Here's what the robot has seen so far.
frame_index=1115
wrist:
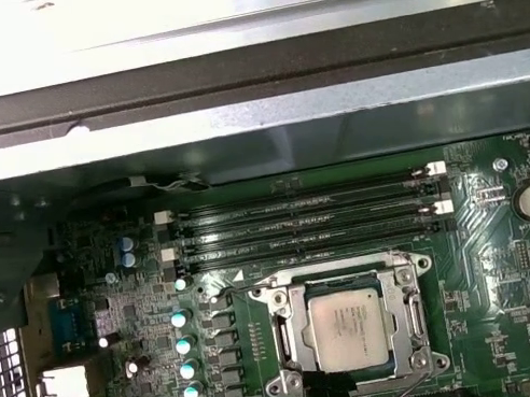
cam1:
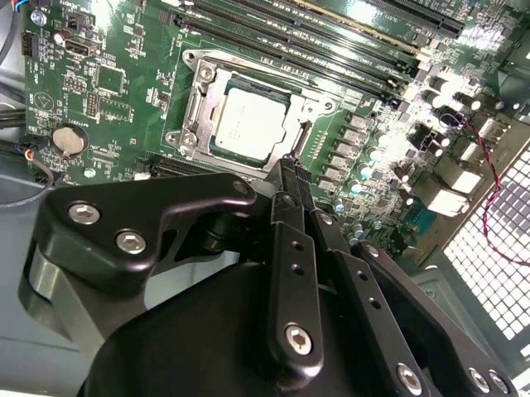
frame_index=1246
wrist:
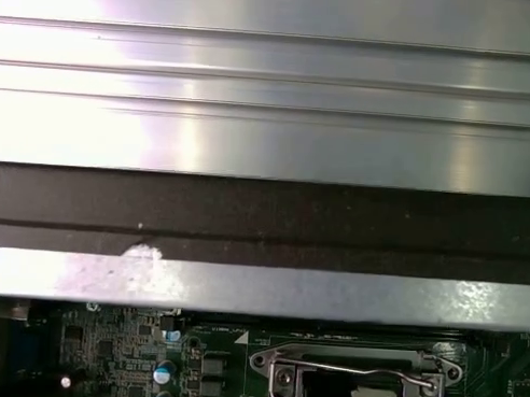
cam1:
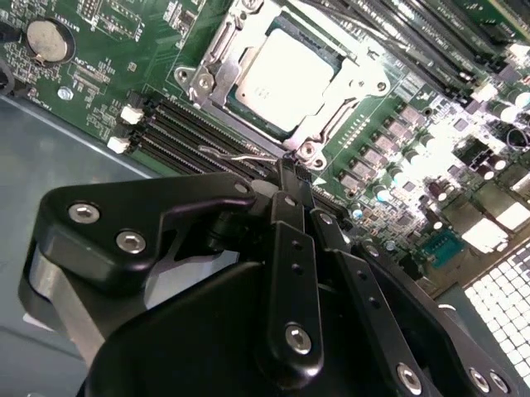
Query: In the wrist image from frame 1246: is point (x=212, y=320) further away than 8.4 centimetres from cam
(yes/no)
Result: Yes.
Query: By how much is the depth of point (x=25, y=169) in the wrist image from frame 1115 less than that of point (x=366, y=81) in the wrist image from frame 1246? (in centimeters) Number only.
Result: 13.2
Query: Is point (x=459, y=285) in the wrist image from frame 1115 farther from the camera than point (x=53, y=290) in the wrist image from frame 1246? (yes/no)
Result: Yes.
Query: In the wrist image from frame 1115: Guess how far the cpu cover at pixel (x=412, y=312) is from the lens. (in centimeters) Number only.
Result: 22.3
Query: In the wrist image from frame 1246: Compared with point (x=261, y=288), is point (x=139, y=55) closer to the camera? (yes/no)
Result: No.
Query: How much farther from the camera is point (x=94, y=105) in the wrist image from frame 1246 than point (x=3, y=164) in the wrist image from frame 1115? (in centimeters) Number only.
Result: 14.2
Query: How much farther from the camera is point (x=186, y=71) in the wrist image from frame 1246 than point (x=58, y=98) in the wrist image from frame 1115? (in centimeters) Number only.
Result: 14.1
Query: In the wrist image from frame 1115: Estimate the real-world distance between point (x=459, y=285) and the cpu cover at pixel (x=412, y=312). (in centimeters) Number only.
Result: 3.2
